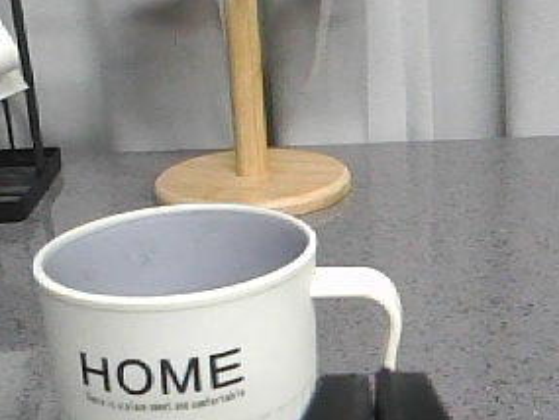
How much further from the camera does the surface at (224, 59) appear to be than the surface at (183, 399)? 47.4 cm
How much further from the camera does the surface at (540, 97) appear to be than the surface at (101, 417)? 45.6 cm
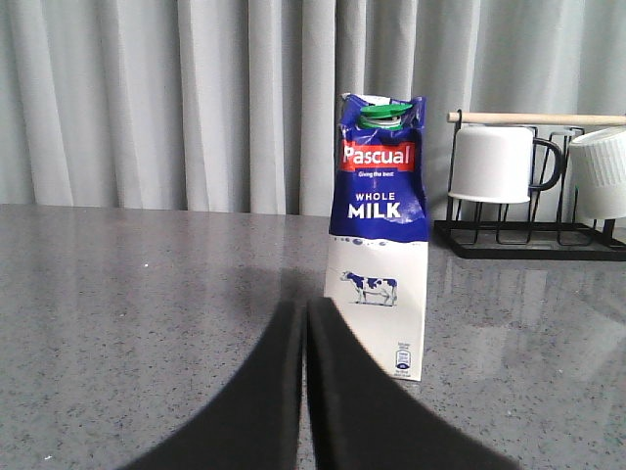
How much further from the camera does the surface at (130, 301) appear to be than the surface at (399, 381)? 11.8 cm
How much further from the camera does the surface at (396, 62) appear to be than the surface at (589, 396)? 38.7 cm
